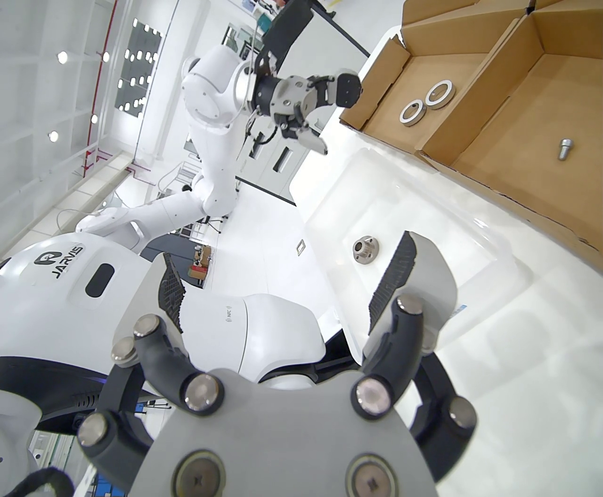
How far away from the viewer does point x=313, y=323 sit? Approximately 55.7 centimeters.
What's the z-distance of point x=374, y=179 from the camera? Approximately 48.6 centimeters.
Estimate depth: point x=411, y=31. Approximately 45.0 centimeters.
Determine whether point x=75, y=106 or point x=398, y=132 is closer to the camera. Point x=398, y=132.
